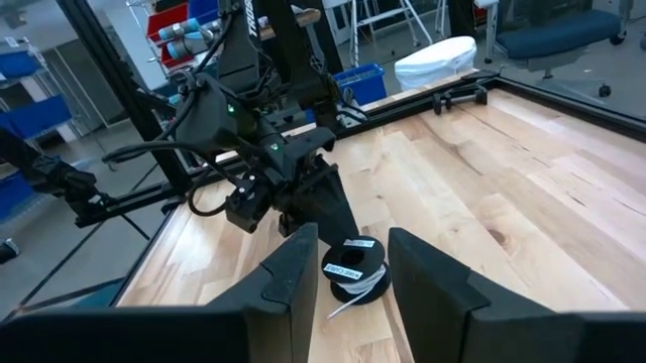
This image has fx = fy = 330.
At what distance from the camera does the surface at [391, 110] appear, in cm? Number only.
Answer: 71.4
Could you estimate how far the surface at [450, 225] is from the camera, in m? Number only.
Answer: 0.379
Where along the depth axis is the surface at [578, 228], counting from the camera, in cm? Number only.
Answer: 31.7
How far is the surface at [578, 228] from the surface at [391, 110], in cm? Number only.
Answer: 45.8
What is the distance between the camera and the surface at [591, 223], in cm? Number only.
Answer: 31.8
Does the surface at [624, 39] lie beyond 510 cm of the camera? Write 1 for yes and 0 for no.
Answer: 0
